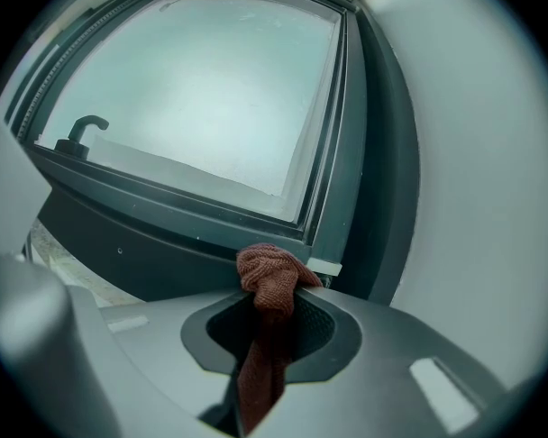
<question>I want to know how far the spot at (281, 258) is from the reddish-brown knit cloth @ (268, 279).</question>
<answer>around 17 mm</answer>
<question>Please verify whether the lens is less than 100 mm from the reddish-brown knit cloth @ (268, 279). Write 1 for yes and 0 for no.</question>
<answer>1</answer>
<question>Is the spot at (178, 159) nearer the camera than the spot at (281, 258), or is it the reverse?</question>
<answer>the spot at (281, 258)</answer>
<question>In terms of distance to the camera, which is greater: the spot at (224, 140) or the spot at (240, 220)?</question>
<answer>the spot at (224, 140)</answer>
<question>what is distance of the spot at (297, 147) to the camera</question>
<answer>around 176 mm</answer>
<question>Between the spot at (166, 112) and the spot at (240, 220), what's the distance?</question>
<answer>around 203 mm</answer>
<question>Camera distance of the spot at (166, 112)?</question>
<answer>around 134 mm</answer>
